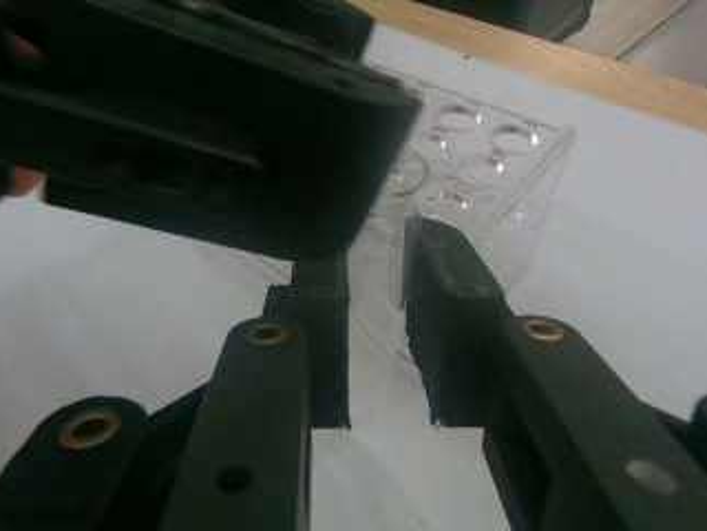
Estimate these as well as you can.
Tell me which of the surface at (531,109) and the surface at (635,248) is more distant from the lens.
(A) the surface at (635,248)
(B) the surface at (531,109)
=> (B) the surface at (531,109)
The surface at (199,321) and the surface at (652,56): how much farther off is the second one?
(A) 980mm
(B) 600mm
(C) 1599mm
=> (C) 1599mm
Less than 20mm from the camera: is that where the surface at (275,505) is?
(A) Yes
(B) No
=> (B) No
camera to the surface at (102,328) distance pls
(A) 212mm
(B) 433mm
=> (A) 212mm
What's the camera's distance to the surface at (314,288)?
(A) 160mm
(B) 79mm
(C) 321mm
=> (B) 79mm
If I drew a straight line from the surface at (635,248) to the surface at (199,321), how long would it be?
(A) 209mm
(B) 120mm
=> (A) 209mm
